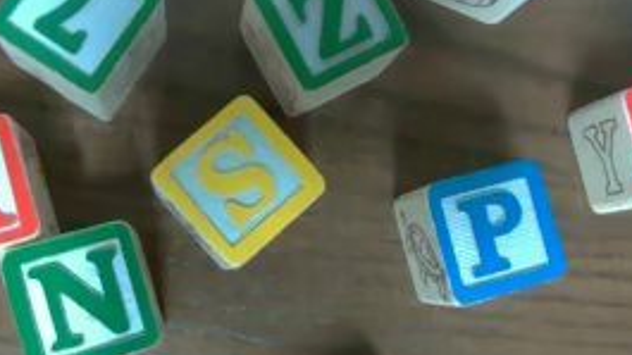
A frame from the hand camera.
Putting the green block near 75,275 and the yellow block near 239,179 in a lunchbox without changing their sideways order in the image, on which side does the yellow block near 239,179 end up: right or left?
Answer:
right
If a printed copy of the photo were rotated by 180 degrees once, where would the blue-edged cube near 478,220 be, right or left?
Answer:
left
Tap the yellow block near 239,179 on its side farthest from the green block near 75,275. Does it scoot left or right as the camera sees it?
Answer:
left
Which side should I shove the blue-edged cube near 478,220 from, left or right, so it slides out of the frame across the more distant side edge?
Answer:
right
